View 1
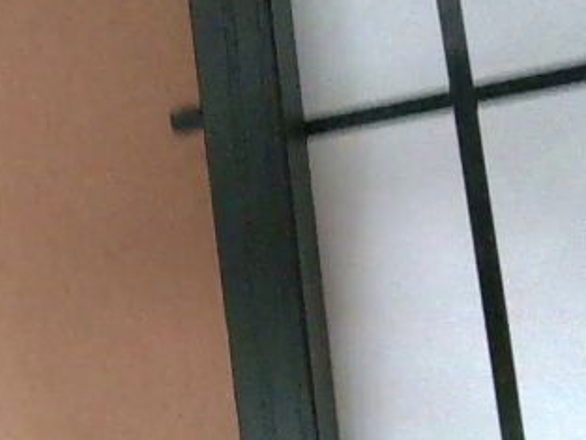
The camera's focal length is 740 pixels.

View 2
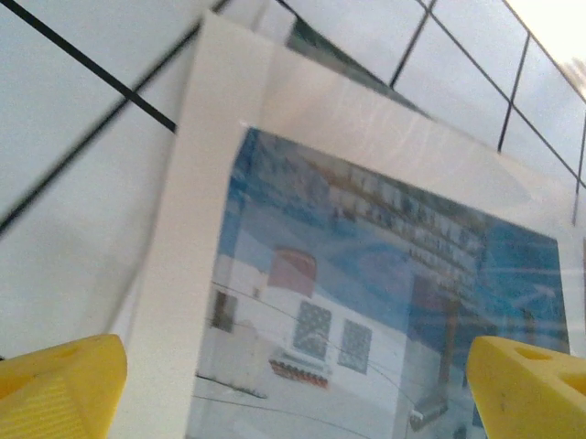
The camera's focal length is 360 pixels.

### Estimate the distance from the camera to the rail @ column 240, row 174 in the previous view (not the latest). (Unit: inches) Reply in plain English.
Roughly 5.4 inches from the viewpoint.

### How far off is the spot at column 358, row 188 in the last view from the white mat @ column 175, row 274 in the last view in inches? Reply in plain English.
Straight line: 4.0 inches.

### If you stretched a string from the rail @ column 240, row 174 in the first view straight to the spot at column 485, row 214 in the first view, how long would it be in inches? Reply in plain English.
Roughly 1.7 inches in a straight line.

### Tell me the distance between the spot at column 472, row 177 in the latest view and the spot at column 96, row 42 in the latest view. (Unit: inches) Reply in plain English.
Around 8.8 inches, point to point.

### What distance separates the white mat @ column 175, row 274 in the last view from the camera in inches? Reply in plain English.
5.4 inches.

